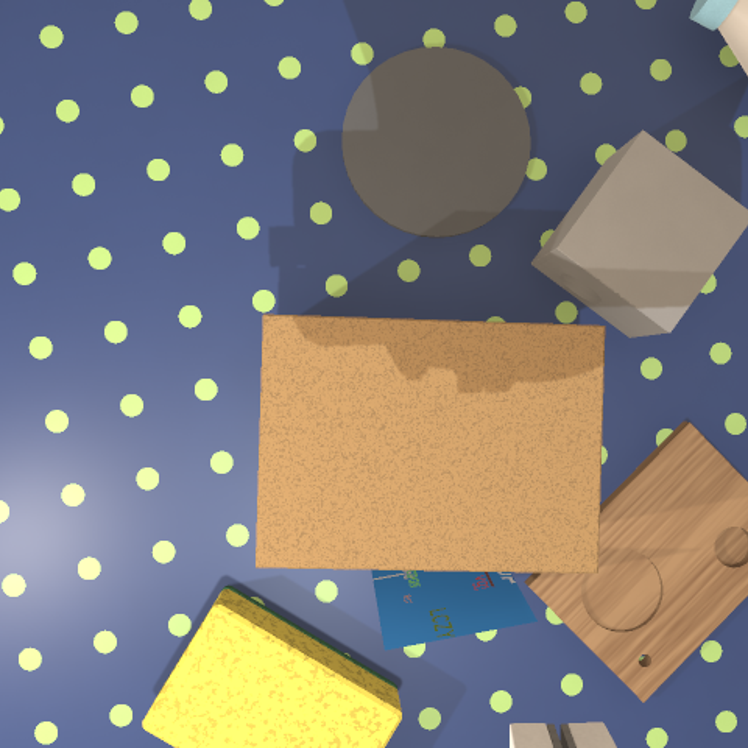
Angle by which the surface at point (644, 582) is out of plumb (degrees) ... 90
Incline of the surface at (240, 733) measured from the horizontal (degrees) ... 0
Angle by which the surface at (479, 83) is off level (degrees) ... 0
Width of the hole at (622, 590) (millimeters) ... 44
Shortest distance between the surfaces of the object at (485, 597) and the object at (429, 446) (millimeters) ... 6
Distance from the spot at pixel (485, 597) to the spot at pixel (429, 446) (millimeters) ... 88
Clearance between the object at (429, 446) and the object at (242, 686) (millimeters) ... 39
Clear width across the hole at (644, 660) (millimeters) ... 7
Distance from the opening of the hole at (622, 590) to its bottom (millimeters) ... 3
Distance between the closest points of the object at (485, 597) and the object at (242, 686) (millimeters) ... 35
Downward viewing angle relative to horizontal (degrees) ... 88
